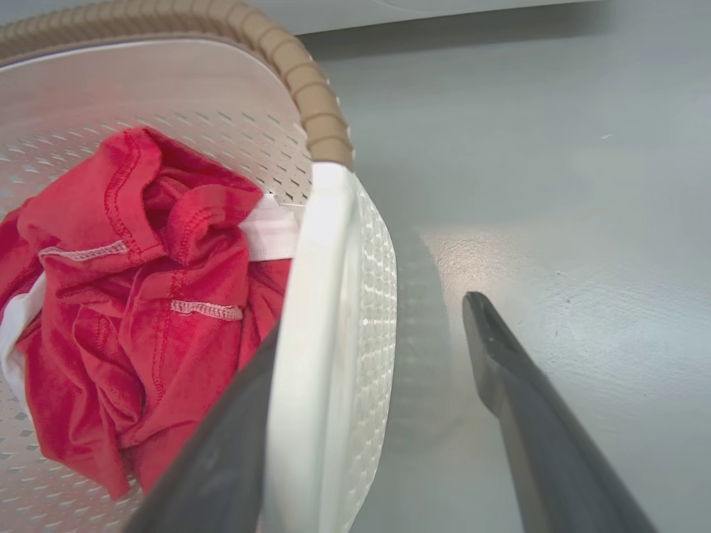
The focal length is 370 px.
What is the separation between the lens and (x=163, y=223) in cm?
19.9

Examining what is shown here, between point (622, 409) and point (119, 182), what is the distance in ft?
0.927

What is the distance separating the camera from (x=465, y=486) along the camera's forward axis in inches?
7.63

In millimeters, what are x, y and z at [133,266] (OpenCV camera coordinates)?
(-113, 1, 199)

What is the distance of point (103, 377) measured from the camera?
20.8cm

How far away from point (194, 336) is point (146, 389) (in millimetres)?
41

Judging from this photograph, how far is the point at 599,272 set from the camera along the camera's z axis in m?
0.191

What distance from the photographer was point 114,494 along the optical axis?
0.207 m

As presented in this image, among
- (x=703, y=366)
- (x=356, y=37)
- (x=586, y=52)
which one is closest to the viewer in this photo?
(x=703, y=366)

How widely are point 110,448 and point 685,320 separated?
1.062ft

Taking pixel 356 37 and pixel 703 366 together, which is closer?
pixel 703 366

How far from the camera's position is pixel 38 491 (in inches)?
8.99

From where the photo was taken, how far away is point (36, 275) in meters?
0.238

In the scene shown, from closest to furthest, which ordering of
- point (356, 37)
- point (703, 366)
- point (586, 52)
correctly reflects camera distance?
point (703, 366), point (586, 52), point (356, 37)

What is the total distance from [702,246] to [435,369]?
0.543ft

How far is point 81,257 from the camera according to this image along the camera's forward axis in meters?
0.196

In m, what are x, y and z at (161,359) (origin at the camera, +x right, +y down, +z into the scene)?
(-0.101, 0.049, 0.200)

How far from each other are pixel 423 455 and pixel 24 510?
0.241 meters

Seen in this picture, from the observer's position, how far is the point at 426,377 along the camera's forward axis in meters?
0.215

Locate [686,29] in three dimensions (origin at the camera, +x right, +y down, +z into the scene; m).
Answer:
(0.200, -0.146, 0.197)

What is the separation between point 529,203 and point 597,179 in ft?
0.134

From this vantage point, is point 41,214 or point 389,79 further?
point 389,79
